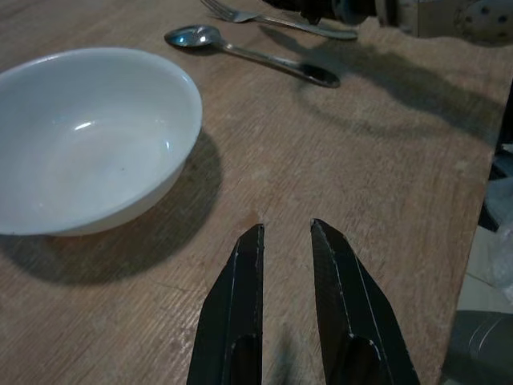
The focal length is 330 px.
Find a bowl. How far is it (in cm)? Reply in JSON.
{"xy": [100, 123], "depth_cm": 23.5}
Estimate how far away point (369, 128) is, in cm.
25.4
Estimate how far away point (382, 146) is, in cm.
24.4
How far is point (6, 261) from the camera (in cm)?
18.6
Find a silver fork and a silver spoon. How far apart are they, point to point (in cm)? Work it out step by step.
Silver fork: at (227, 14), depth ≈ 35.2 cm
Silver spoon: at (193, 36), depth ≈ 30.8 cm
Gap in the image plane ≈ 5.3 cm
Depth gap = 35.2 - 30.8 = 4.4 cm
Distance = √(gap in the image plane² + depth gap²) = √(5.3² + 4.4²) = 6.9 cm
